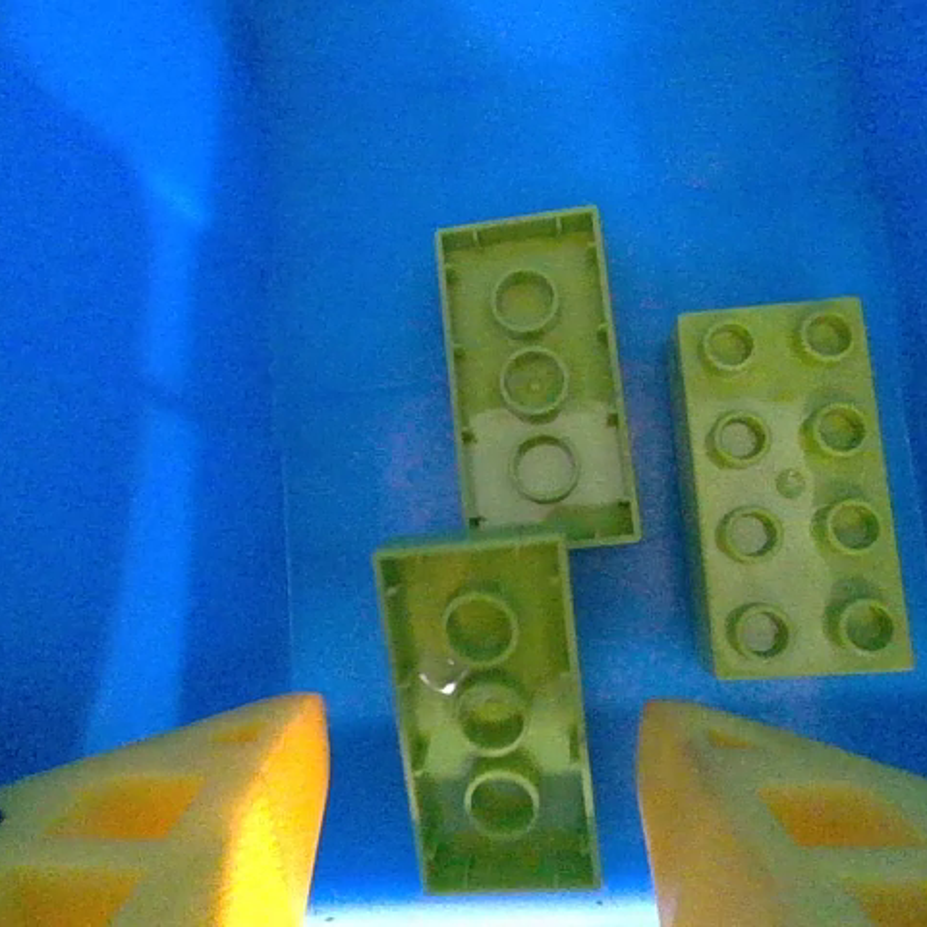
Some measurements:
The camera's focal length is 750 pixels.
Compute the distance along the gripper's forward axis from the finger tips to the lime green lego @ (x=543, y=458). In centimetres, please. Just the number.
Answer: 5.9
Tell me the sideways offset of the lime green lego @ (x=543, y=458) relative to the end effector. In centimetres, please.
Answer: 1.2 to the right
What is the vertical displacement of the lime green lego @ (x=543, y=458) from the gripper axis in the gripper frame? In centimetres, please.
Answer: 0.9 up
